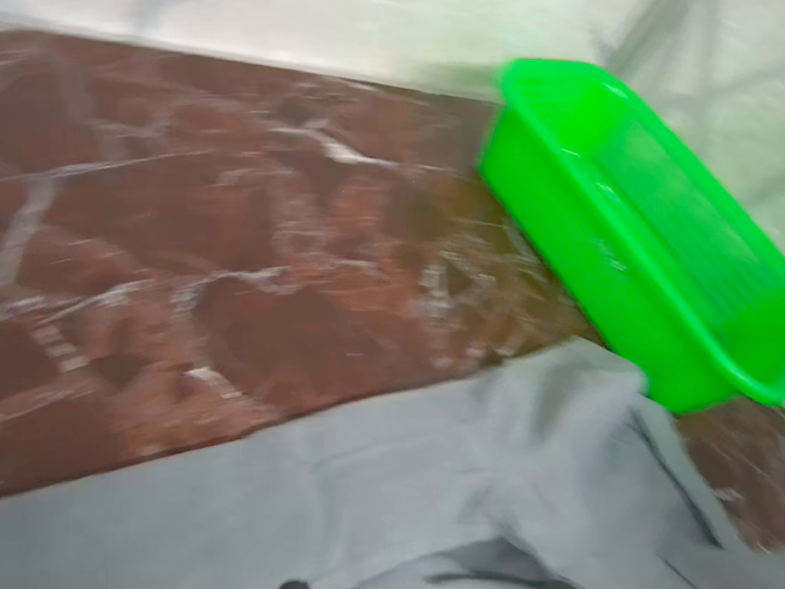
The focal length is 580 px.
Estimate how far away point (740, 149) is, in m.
0.72
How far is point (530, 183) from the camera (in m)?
0.54
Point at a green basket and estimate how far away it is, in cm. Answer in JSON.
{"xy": [716, 276], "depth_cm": 66.2}
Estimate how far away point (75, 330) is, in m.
0.31
